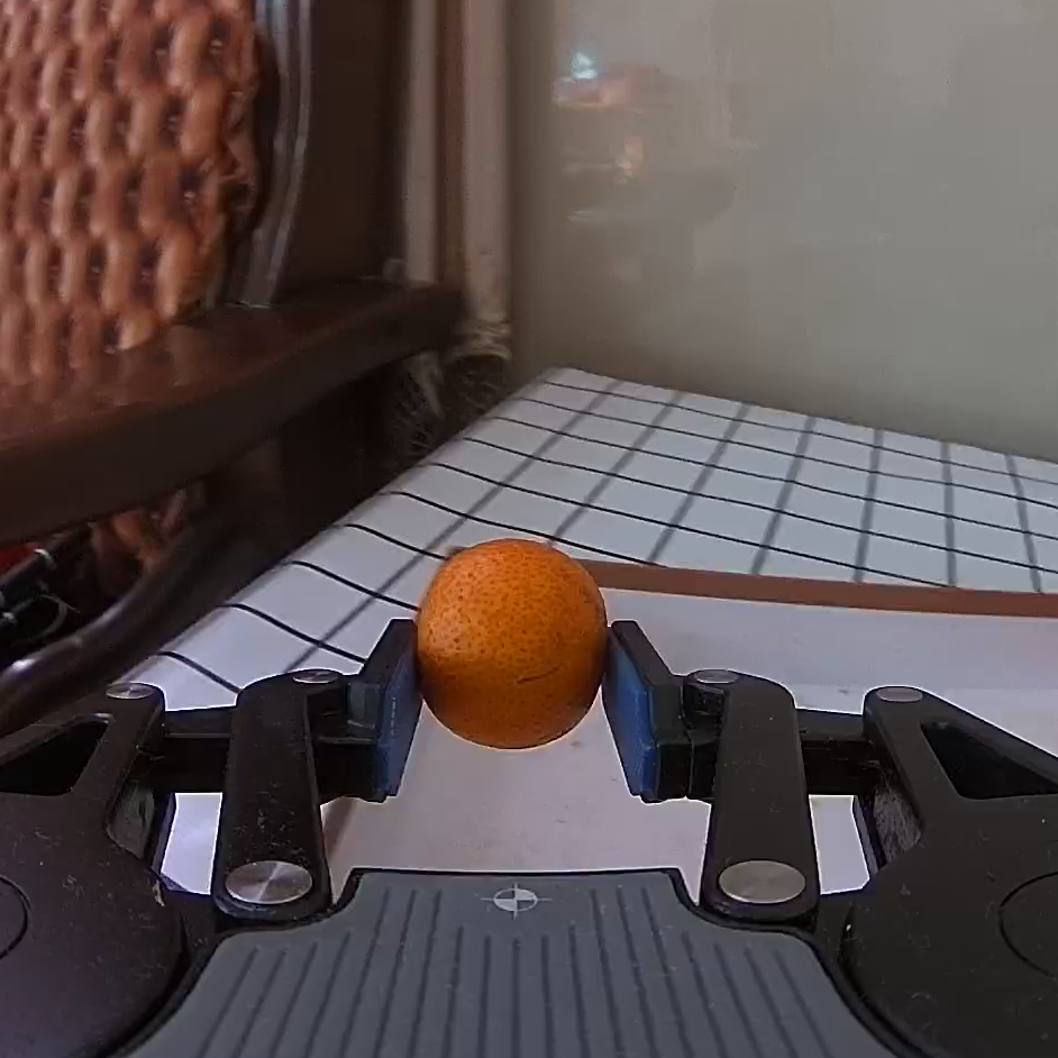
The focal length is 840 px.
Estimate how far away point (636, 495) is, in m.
0.452
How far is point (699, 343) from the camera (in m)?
0.630
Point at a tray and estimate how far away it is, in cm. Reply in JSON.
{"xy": [945, 651], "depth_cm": 27.9}
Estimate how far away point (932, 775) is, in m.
0.073
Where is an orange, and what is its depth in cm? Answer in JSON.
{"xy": [514, 642], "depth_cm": 13.4}
